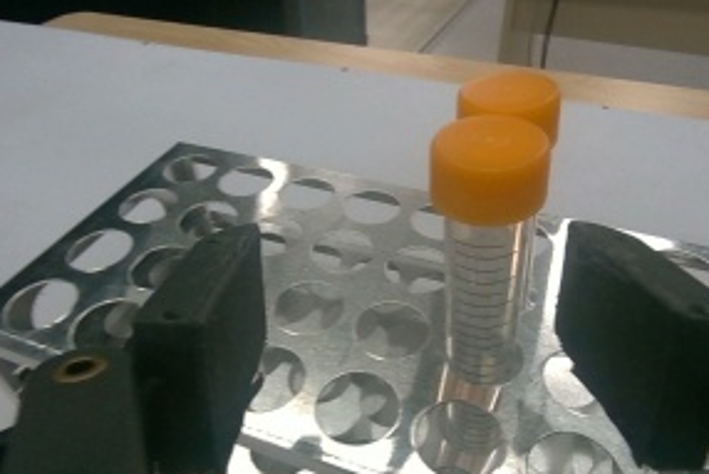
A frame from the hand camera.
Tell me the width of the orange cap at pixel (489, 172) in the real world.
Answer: ~0.8 inches
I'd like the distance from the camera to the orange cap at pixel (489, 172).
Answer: ~3.4 inches
